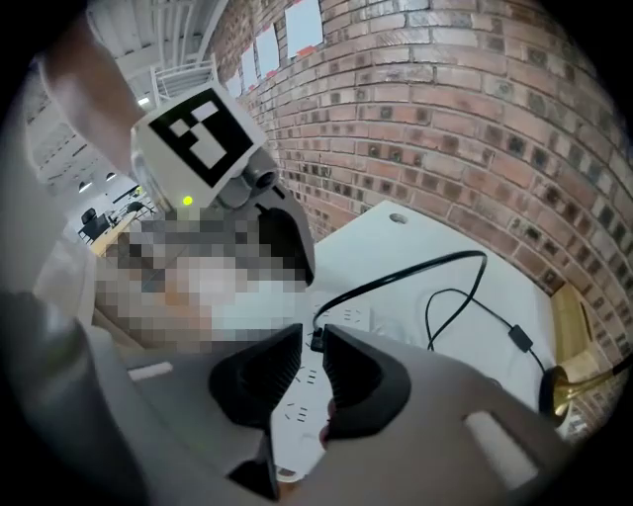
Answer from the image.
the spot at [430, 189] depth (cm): 36.2
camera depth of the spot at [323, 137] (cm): 53.9
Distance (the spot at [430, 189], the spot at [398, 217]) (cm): 13.6
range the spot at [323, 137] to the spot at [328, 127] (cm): 5.0
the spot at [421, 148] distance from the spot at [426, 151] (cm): 1.7
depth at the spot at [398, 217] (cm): 41.1
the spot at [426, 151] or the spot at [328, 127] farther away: spot at [328, 127]
